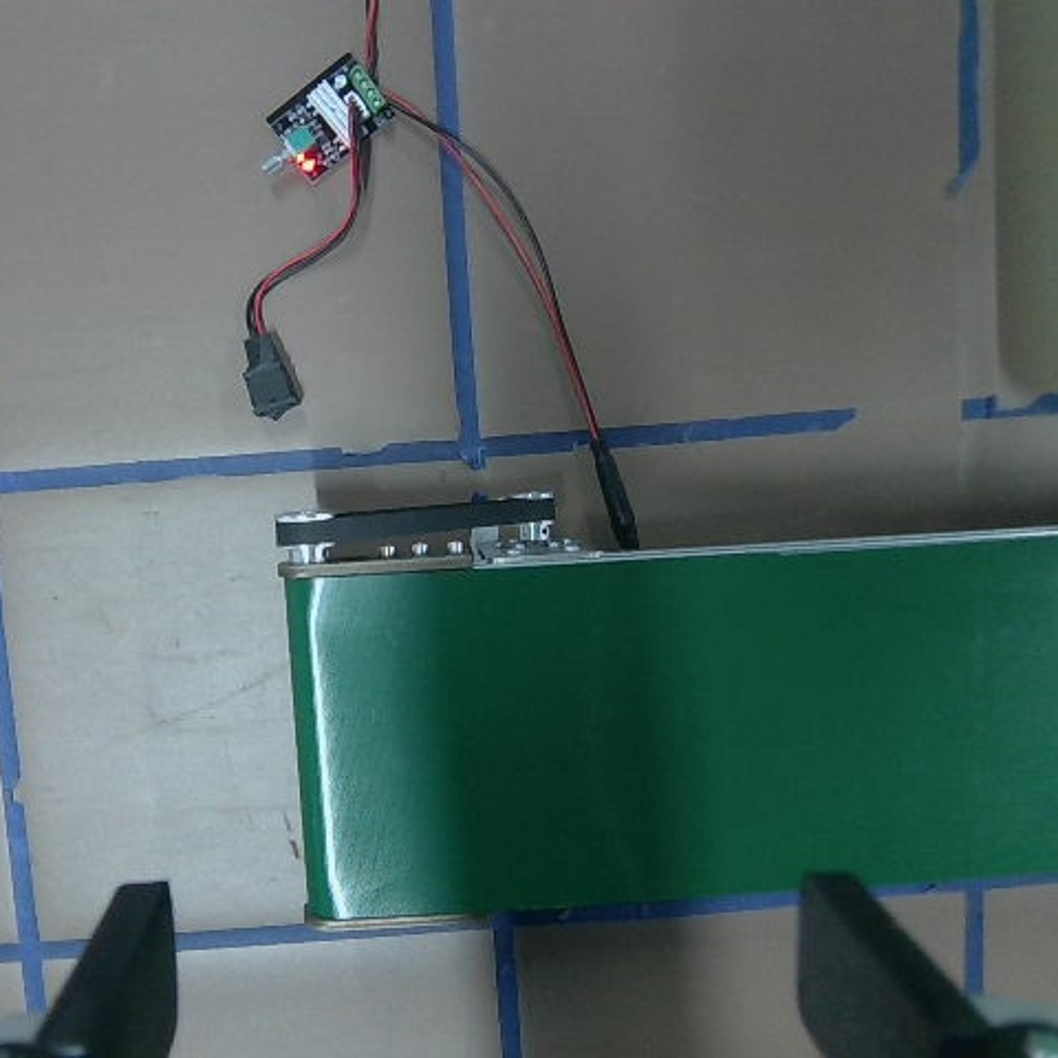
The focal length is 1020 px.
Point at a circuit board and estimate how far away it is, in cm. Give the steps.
Pixel: (311, 122)
Edges: (285, 154), (372, 82)
Span in pixels = √((372 - 285)² + (154 - 82)²) = 113 px
Actual span ≈ 5.1 cm
Distance = focal length · actual span / span in pixels = 1020 · 5.1 / 113 = 46.0 cm
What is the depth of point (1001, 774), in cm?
43.8
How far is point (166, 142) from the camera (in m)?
0.477
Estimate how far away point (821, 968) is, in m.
0.137
